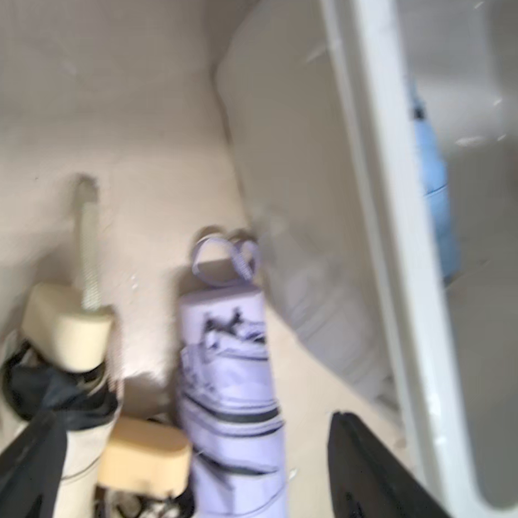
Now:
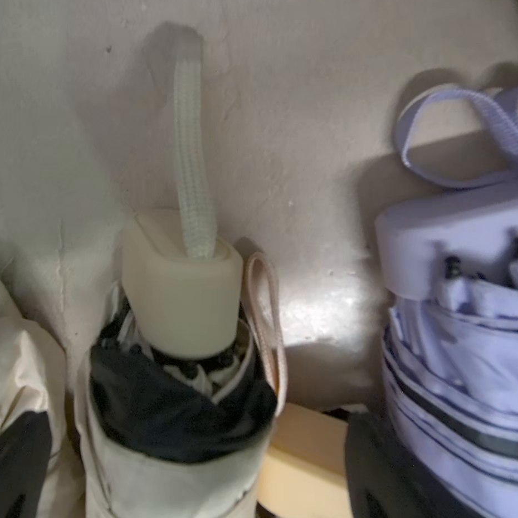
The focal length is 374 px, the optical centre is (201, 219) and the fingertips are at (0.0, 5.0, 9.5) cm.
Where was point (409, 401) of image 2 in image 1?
[188, 402]
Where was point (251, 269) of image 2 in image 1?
[111, 325]
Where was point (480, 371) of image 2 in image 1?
[219, 378]
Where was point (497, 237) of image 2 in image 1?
[230, 311]
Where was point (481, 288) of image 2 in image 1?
[221, 335]
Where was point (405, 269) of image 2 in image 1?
[190, 327]
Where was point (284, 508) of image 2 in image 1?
[115, 478]
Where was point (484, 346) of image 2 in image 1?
[220, 365]
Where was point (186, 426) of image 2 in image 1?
[74, 407]
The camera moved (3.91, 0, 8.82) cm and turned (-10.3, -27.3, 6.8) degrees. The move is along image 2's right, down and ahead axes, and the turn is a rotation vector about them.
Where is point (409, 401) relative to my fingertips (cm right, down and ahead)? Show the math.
In image 1: (188, 402)
Lens distortion: small, but non-square pixels can throw off triangulation
Depth: about 11.8 cm
Right of the camera: about 6.6 cm
Down from the camera: about 5.4 cm
Offset = (right, down, depth) - fingertips = (6.6, 5.4, 11.8) - (0.0, 5.0, 9.5) = (6.6, 0.4, 2.3) cm
Would the fingertips close on that exact spot? no
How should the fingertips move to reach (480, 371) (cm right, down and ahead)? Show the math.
In image 1: (219, 378)
Lens distortion: small, but non-square pixels can throw off triangulation
Depth: about 10.1 cm
Right of the camera: about 7.6 cm
Down from the camera: about 3.9 cm
Offset = (right, down, depth) - fingertips = (7.6, 3.9, 10.1) - (0.0, 5.0, 9.5) = (7.6, -1.1, 0.6) cm
Would the fingertips close on that exact spot? no
